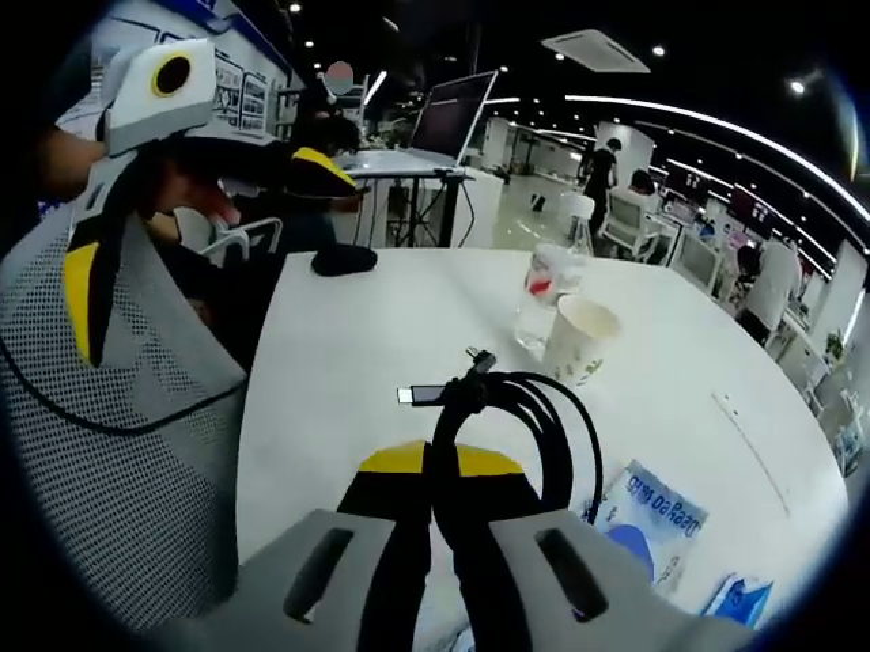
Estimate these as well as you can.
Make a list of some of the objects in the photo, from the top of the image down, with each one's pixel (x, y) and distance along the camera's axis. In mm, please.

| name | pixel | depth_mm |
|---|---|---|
| laptop | [451, 112] | 553 |
| white chair | [577, 211] | 238 |
| white chair | [627, 224] | 2268 |
| clear plastic bottle | [553, 272] | 262 |
| paper cup | [582, 329] | 240 |

